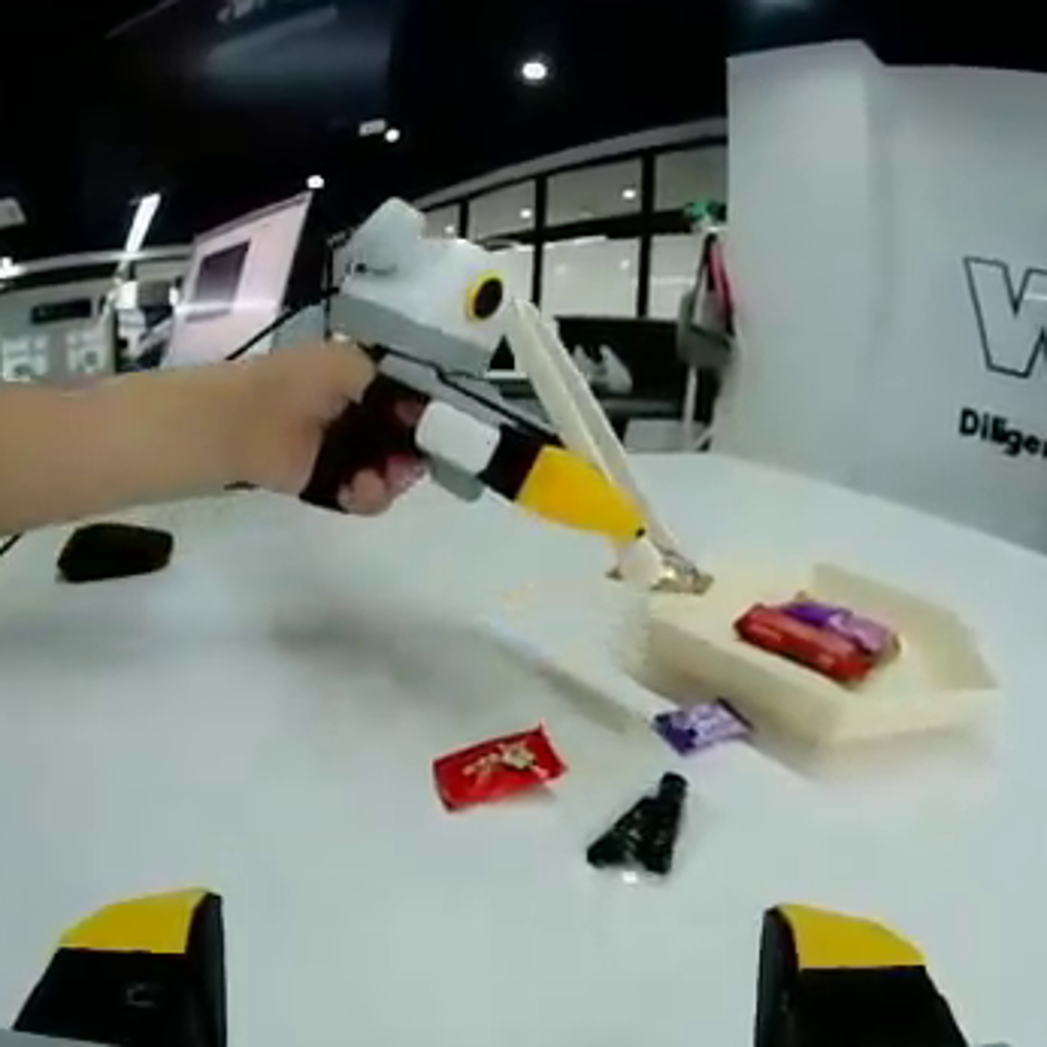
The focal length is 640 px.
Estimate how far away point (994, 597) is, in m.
0.476
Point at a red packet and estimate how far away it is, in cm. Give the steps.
Pixel: (497, 770)
Endpoints: (436, 789), (551, 750)
Span in the image = √((551 - 436)² + (789 - 750)²) = 121 px
Physical span ≈ 4.6 cm
Distance from the camera = focal length · physical span / span in the image = 640 · 4.6 / 121 = 24.3 cm
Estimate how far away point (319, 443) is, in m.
0.302
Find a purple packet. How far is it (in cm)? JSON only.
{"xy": [706, 724], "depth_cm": 26.7}
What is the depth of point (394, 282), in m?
0.261
